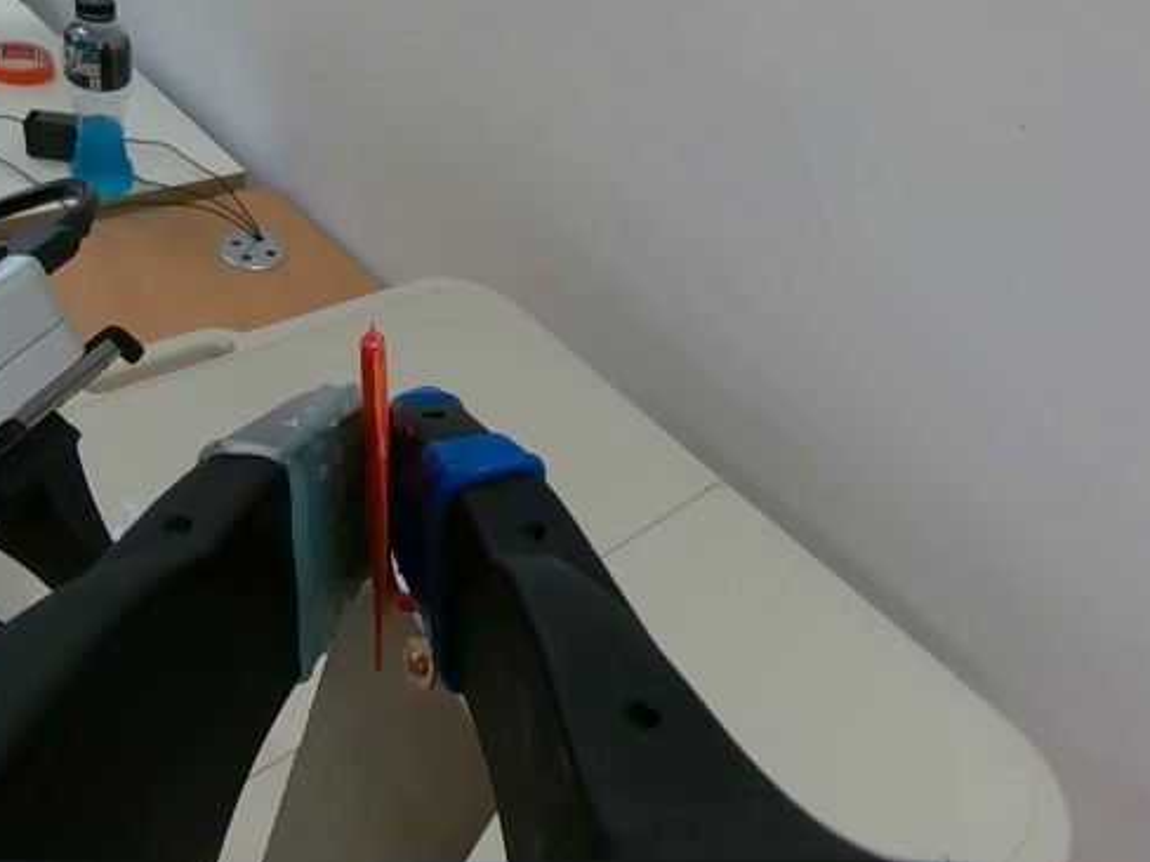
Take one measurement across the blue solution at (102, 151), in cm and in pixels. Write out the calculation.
True span ~ 9.0 cm
Endpoints: (102, 116), (102, 196)
Span in the image = 196 - 116 = 80 px
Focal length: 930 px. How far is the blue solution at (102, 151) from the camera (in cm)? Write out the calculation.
Distance = focal length * true span / span in the image = 930 * 9.0 / 80 = 104.6 cm
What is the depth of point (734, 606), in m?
0.55
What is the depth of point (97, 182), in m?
1.06
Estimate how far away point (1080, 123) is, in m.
0.53
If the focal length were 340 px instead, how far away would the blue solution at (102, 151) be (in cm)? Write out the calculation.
Distance = focal length * true span / span in the image = 340 * 9.0 / 80 = 38.2 cm
